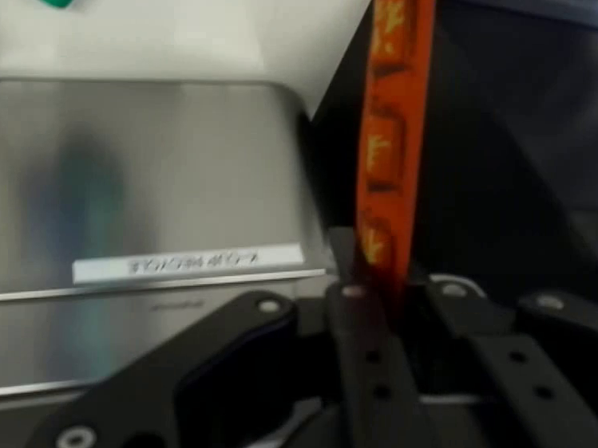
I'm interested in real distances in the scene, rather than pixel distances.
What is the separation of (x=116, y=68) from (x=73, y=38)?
3.3 cm

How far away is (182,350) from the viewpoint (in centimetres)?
10.5

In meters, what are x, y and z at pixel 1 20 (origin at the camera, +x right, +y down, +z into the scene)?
(-0.173, -0.119, 0.326)

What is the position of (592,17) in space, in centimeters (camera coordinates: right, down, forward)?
(19.5, -13.9, 40.3)

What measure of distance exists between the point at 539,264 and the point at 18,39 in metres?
0.310

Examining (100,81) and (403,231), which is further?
(100,81)

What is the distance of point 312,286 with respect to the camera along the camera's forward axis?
0.305 m

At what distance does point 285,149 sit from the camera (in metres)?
0.367

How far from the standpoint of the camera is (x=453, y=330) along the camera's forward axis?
11.2 cm

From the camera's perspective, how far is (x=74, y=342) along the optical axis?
25.6 cm

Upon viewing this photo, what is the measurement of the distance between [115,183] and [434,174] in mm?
174

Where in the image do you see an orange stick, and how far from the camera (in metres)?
(401,92), 0.131 metres

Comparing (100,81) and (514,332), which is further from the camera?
(100,81)

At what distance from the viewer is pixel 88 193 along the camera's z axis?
30.6 cm

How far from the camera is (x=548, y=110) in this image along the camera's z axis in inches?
12.30

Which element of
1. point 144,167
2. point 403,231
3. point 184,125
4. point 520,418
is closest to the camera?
point 520,418

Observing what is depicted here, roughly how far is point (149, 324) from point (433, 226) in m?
0.158

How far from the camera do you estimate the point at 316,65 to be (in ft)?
1.350
